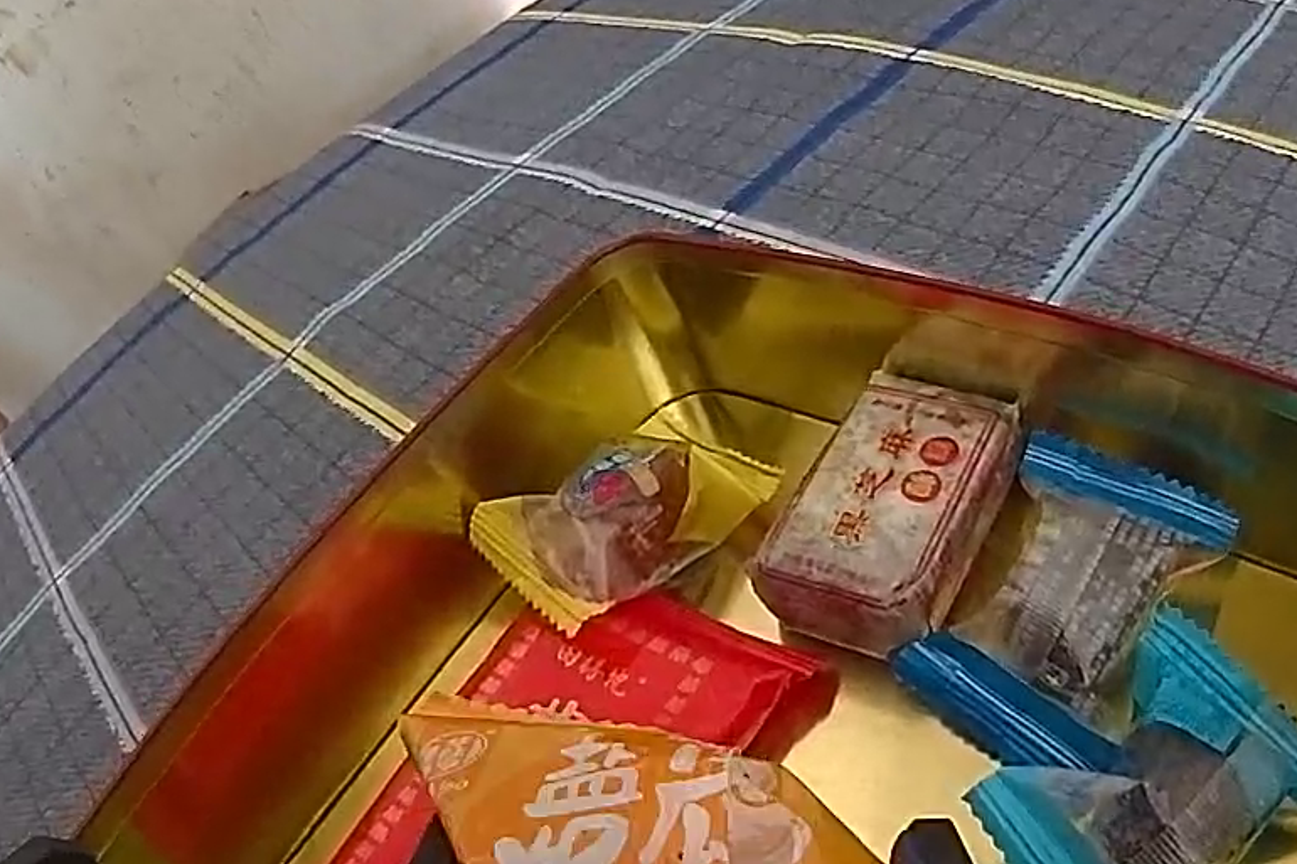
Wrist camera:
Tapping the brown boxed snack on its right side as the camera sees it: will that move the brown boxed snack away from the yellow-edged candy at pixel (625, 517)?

No

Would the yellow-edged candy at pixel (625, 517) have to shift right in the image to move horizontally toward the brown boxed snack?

Yes

